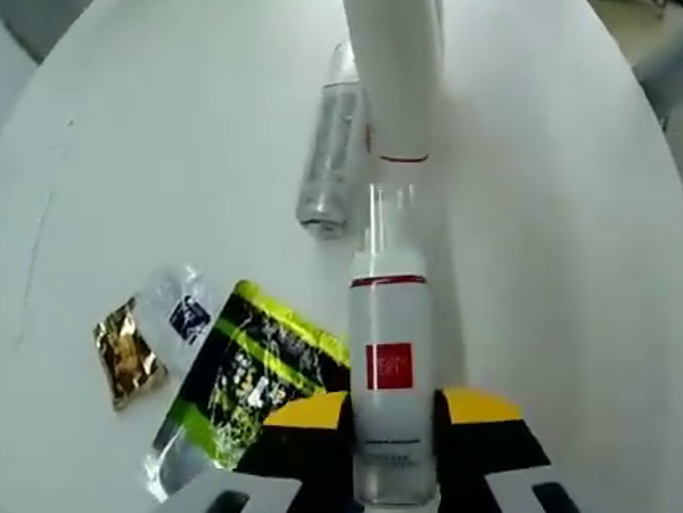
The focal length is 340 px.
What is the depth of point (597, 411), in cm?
12.4
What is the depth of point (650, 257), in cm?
14.3
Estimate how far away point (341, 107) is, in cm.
16.8
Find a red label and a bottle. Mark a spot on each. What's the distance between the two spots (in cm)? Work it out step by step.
Red label: pixel (387, 359), depth ≈ 10.1 cm
Bottle: pixel (390, 295), depth ≈ 10.9 cm
Difference across the image ≈ 1.9 cm
Depth difference = 10.9 − 10.1 = 0.8 cm
Straight-line distance = √(difference across the image² + depth difference²) = √(1.9² + 0.8²) = 2.1 cm
